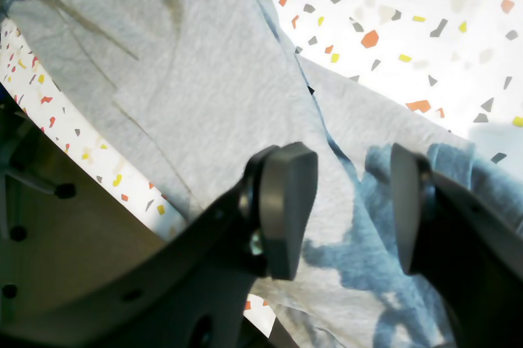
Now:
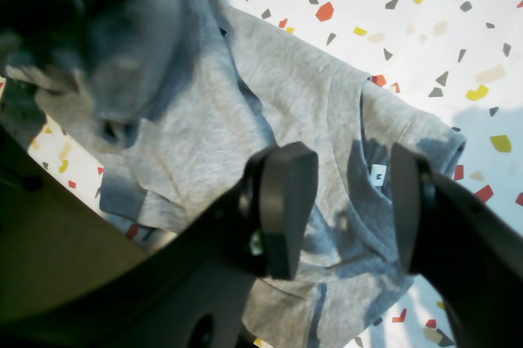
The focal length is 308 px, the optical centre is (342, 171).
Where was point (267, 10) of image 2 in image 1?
[314, 37]
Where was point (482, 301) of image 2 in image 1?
on the gripper
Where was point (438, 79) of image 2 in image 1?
[483, 105]
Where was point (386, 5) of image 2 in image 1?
[431, 33]
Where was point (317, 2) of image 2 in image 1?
[362, 30]
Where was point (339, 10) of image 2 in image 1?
[383, 37]
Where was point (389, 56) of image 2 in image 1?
[433, 82]
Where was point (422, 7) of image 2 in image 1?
[467, 35]
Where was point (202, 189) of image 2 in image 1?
hidden
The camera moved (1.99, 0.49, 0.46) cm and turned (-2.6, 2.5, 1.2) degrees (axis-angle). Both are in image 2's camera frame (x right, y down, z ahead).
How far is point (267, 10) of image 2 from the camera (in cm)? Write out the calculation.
Match in image 1: (314, 37)
Lens distortion: small
With the camera's turn undone = (314, 37) rotated by (2.6, -2.5, -1.2) degrees = (297, 20)
Parallax in x = 297 - 267 = 30 px
Pixels from centre = 297 - 342 = -45 px
Depth = (focal length * move right - pixels from centre * move ahead) / parallax = (308 * 1.99 - (-45) * 0.46) / 30 = (612.92 - (-20.7)) / 30 = 633.62 / 30 = 21.1 cm
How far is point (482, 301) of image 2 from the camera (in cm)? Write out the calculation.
Match in image 1: it moves with the camera, so can't triangulate
Estimated depth ≈ 6.7 cm
